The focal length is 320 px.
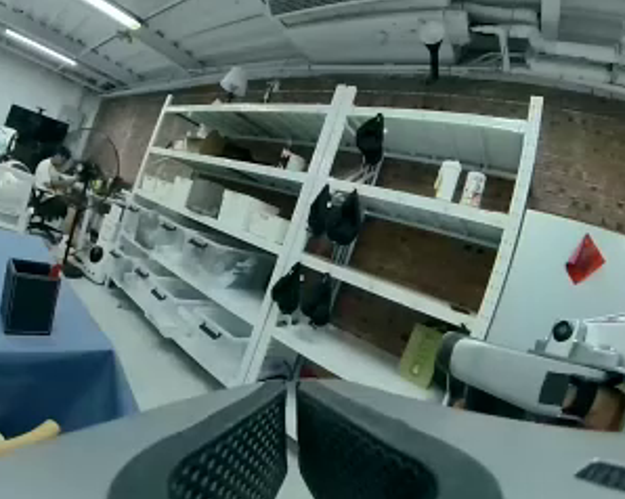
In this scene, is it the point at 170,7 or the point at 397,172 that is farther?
the point at 170,7

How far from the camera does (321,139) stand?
1.67 m

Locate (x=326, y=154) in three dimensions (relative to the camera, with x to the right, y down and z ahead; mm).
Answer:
(77, -514, 1654)

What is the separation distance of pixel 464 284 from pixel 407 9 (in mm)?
1692

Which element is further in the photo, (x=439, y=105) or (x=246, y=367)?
(x=439, y=105)

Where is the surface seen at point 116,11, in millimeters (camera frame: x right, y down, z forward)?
(-1725, -2126, 2065)

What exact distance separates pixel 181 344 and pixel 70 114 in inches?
229.68

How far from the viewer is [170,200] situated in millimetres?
2278

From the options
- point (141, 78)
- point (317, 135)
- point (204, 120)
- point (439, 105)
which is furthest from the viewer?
point (141, 78)

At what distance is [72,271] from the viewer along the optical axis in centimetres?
260.2

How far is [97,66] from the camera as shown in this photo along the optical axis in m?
4.16

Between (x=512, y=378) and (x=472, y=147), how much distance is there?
1.71 meters

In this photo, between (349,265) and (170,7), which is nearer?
(349,265)

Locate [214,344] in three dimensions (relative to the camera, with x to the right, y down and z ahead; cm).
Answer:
(-57.5, 57.8, 180.3)

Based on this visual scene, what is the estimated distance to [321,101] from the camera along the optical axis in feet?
8.30

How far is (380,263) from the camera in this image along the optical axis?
2060mm

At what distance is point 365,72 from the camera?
7.421ft

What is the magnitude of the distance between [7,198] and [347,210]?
8.596ft

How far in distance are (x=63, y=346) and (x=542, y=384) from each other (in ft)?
2.21

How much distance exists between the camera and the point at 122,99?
4835 mm

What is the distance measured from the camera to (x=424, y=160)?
6.429ft

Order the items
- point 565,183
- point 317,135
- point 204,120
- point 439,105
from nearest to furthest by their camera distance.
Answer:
point 565,183
point 439,105
point 317,135
point 204,120

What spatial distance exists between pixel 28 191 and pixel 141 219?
3.250 feet
